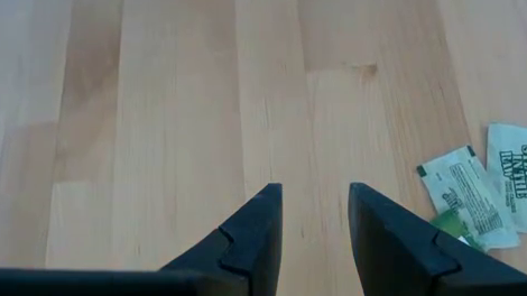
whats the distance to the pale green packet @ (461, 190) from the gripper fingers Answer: About 137 millimetres
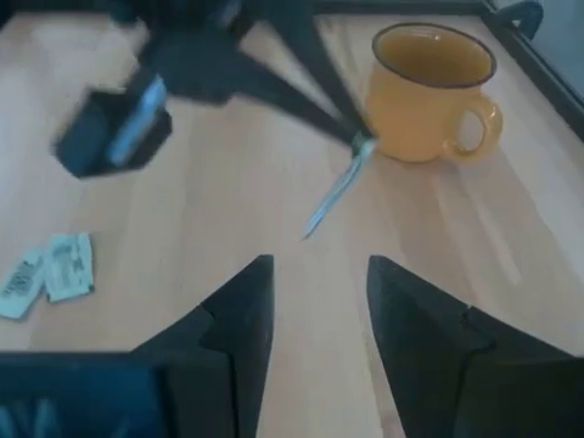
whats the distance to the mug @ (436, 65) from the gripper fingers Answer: About 353 millimetres
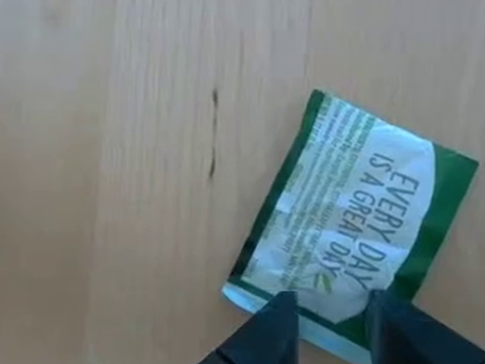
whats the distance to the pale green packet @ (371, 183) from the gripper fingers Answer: About 33 millimetres
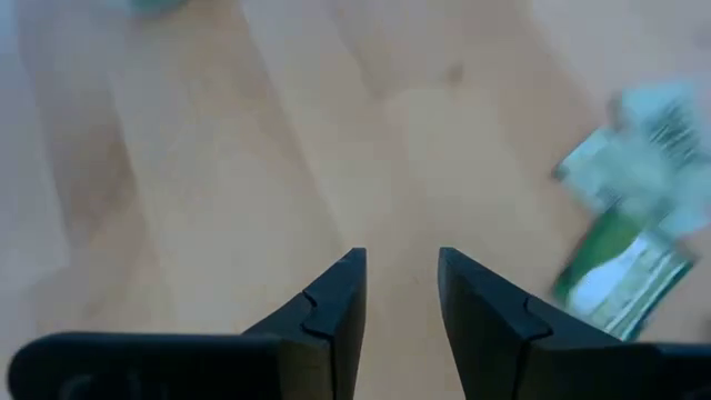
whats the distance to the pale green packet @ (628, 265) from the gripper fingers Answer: About 117 millimetres
